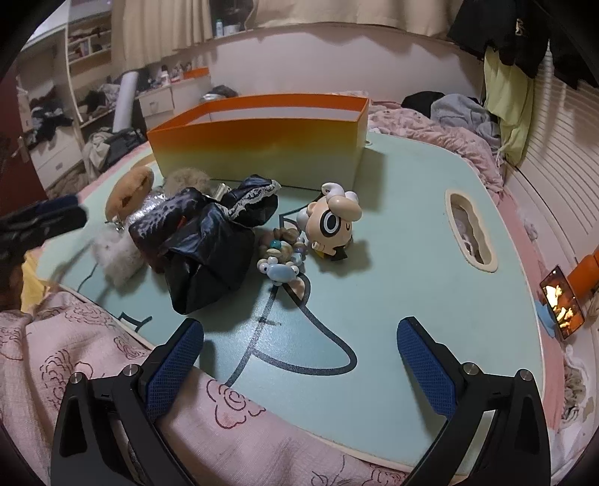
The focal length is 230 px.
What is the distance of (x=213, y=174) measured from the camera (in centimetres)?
22.2

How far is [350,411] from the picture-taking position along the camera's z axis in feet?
0.289

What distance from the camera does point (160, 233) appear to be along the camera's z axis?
126 millimetres

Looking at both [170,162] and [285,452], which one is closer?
[285,452]

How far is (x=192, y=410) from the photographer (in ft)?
0.222

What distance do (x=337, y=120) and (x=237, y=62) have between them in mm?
1698

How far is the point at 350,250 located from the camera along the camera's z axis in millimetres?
154

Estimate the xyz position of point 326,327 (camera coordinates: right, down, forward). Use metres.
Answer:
(0.014, 0.039, 0.119)

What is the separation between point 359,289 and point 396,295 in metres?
0.023

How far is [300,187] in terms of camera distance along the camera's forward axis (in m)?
0.205

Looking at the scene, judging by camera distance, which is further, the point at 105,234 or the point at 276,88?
the point at 276,88

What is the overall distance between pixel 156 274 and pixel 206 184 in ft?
0.286

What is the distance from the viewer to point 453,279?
0.132 metres

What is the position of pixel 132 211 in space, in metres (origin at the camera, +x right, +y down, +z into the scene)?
(-0.138, -0.035, 0.151)

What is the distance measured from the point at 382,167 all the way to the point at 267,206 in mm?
166

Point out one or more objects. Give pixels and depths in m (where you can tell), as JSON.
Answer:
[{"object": "mint-green tray table", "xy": [393, 243], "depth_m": 0.157}, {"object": "bead bracelet", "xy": [281, 257]}, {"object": "tan-and-white plush toy", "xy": [127, 194], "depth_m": 0.145}, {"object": "phone", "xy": [562, 303]}, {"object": "orange-and-yellow open box", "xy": [261, 146], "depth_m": 0.181}]

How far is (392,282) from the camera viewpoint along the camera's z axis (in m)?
0.135

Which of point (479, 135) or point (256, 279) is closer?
point (256, 279)
